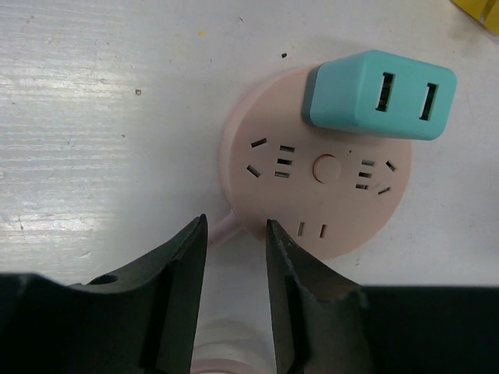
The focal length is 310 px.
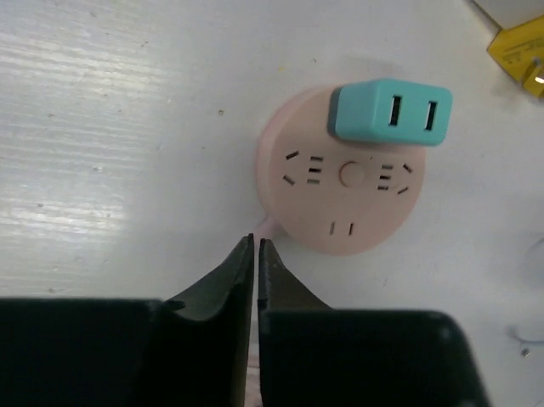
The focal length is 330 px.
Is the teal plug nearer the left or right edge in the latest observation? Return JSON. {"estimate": "right"}
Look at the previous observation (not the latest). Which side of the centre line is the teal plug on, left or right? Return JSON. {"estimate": "right"}
